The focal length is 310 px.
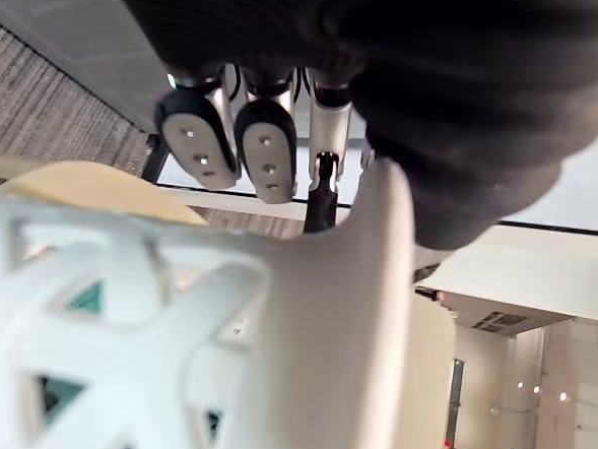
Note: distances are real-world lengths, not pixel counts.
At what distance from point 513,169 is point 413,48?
0.024m

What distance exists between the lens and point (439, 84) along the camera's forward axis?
0.040 metres

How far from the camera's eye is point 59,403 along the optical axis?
92mm

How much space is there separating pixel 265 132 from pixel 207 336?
5.9 centimetres

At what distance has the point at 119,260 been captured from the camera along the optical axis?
6.3 centimetres

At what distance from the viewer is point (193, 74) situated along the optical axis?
69 mm

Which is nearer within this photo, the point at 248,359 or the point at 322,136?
the point at 248,359

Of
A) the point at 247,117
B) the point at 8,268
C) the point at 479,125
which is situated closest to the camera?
the point at 479,125

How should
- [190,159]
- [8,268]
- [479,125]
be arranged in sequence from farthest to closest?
[190,159] > [8,268] > [479,125]

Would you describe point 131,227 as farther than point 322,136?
No

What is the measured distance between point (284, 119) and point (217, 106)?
22 millimetres

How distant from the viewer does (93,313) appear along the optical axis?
63 mm

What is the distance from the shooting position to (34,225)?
7.1 cm

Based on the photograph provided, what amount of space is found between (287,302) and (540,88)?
4.8cm

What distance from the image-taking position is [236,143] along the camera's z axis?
4.02 inches

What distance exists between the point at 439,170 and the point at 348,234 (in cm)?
1.9

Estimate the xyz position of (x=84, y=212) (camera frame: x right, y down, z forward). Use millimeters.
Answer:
(-51, -3, 76)

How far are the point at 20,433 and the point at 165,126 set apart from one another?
0.088 meters

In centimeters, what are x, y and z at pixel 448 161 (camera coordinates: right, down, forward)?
(2.4, -1.0, 4.7)

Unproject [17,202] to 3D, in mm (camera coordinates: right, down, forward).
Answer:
(-65, -5, 74)

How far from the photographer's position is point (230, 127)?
0.101 meters

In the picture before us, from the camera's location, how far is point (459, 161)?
1.84 inches

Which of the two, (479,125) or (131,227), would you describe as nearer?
(479,125)
